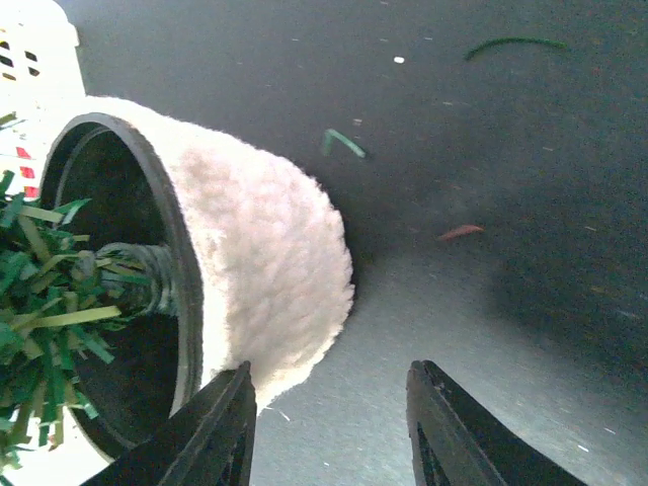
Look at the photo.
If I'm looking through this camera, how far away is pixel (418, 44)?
11.6 cm.
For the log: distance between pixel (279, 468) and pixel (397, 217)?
12.1 cm.
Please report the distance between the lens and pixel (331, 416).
14.9 cm.
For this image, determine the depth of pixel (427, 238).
11.9 cm.
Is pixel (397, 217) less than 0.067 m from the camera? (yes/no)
No.
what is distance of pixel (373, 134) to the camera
12.8 cm.
